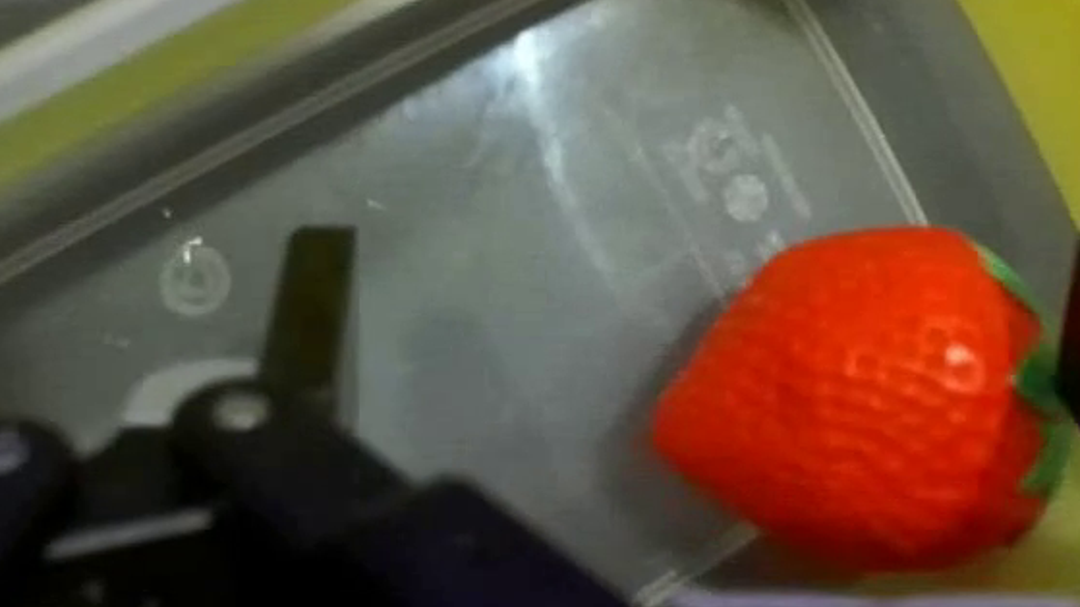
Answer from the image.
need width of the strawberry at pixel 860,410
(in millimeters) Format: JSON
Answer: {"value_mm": 42}
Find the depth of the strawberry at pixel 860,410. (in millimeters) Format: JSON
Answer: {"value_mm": 164}
